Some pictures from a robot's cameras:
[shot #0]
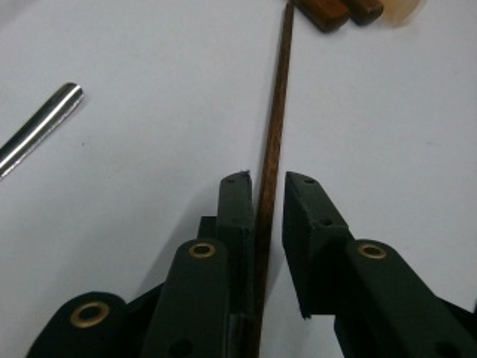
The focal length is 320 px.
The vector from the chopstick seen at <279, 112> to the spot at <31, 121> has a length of 10 cm.
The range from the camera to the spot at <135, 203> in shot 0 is 12 cm.
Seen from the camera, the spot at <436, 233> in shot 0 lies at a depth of 13 cm.
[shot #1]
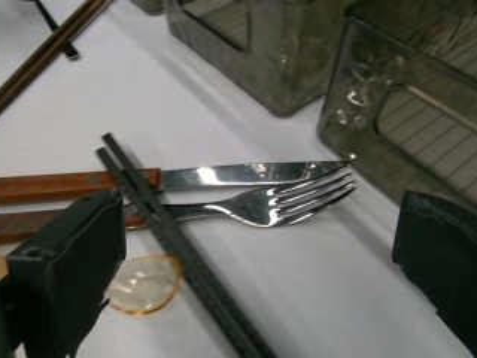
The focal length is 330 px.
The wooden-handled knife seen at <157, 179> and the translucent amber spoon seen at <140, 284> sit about 6 cm from each other.
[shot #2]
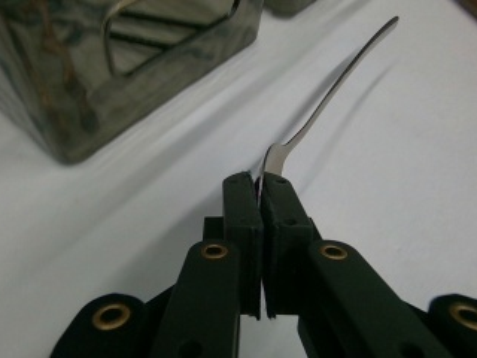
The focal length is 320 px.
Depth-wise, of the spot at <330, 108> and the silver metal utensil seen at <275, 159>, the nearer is the silver metal utensil seen at <275, 159>.
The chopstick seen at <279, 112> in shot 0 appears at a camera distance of 14 cm.
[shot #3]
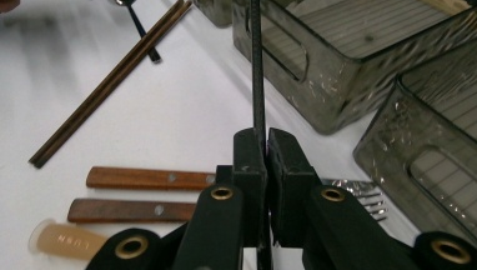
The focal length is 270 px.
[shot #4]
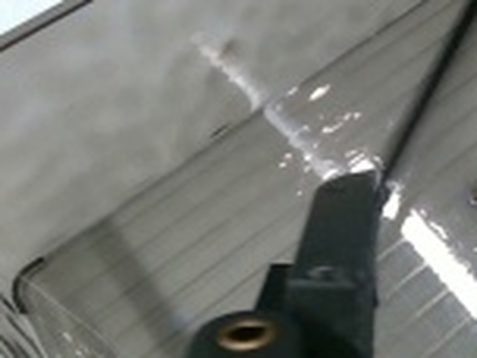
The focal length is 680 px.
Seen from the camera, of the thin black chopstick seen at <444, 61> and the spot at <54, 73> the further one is the thin black chopstick seen at <444, 61>.
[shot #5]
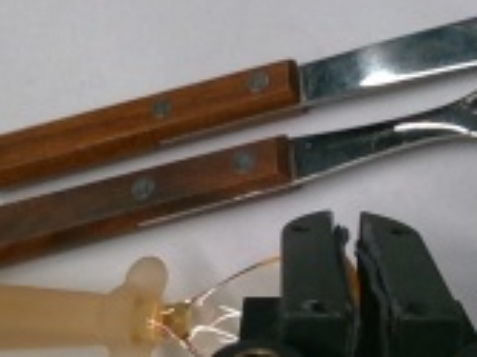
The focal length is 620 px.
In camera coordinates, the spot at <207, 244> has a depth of 15 cm.
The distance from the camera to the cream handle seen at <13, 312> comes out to 14 cm.
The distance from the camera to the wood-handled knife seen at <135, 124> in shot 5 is 17 cm.
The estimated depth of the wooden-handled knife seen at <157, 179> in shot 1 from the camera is 18 cm.
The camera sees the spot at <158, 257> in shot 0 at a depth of 11 cm.
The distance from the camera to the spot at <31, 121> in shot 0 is 13 cm.
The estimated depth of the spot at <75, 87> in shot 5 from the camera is 20 cm.
